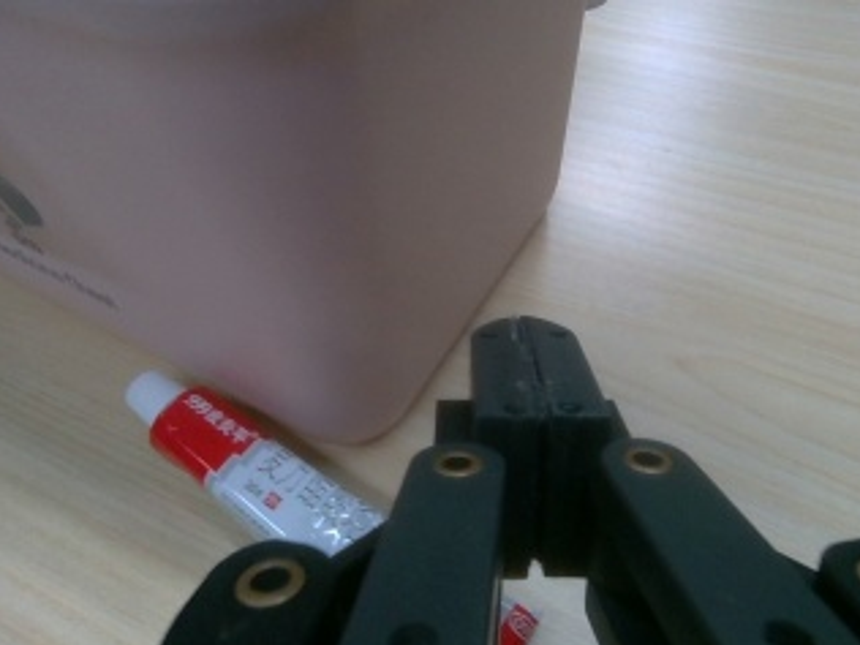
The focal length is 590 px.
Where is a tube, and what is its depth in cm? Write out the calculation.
Position in the image: (257, 472)
Opposite edges: (220, 502), (268, 436)
Span in pixels = sqrt((268 - 220)^2 + (502 - 436)^2) = 82 px
Actual span ≈ 2.0 cm
Depth = focal length * actual span / span in pixels = 590 * 2.0 / 82 = 14.4 cm
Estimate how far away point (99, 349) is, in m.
0.199
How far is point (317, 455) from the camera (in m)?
0.172
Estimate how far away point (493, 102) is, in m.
0.143
